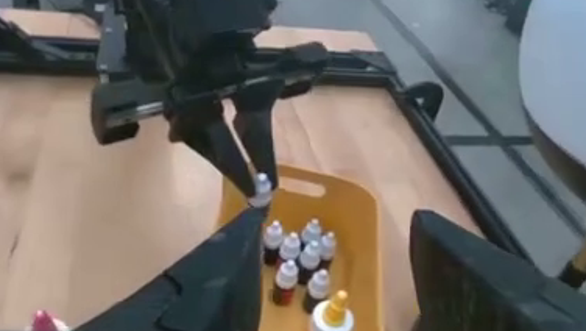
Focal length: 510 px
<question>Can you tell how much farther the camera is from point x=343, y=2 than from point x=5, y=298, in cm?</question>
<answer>302.9 cm</answer>
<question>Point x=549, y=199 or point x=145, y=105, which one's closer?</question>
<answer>Point x=145, y=105</answer>
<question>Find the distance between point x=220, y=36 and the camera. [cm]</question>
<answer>33.0 cm</answer>
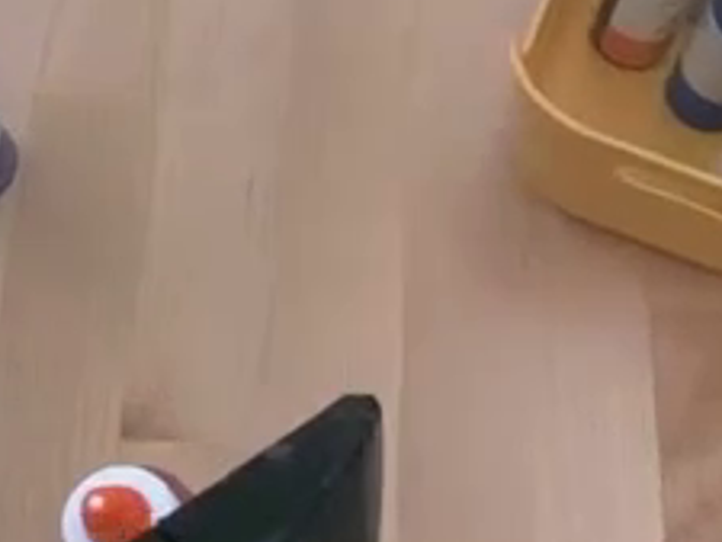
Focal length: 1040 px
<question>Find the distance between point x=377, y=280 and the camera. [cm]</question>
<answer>38.5 cm</answer>
